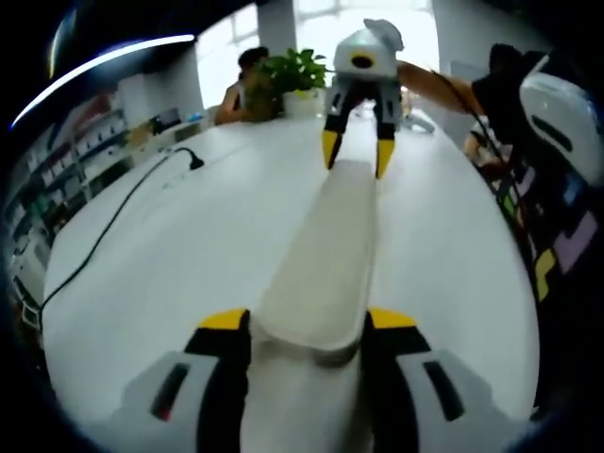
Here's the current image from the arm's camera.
The long cream cutlery case at (325, 256) and the potted plant at (296, 71) differ in depth, and the closer of them is the long cream cutlery case.
From the camera's viewpoint, the farther of pixel (289, 312) and pixel (409, 377) is pixel (289, 312).
From the viewpoint of this photo, the plug at (194, 159) is 0.373 m away.
Out of the white table at (170, 256) and pixel (295, 297), closest to the camera is pixel (295, 297).
The vector from the plug at (194, 159) to the long cream cutlery case at (325, 256) has a length of 0.396 m.
The distance between the lens and pixel (214, 69) is 2.519 m.
The camera depth at pixel (236, 248) is 0.179 m.
The camera's distance to pixel (147, 299) comes out to 0.130 m.
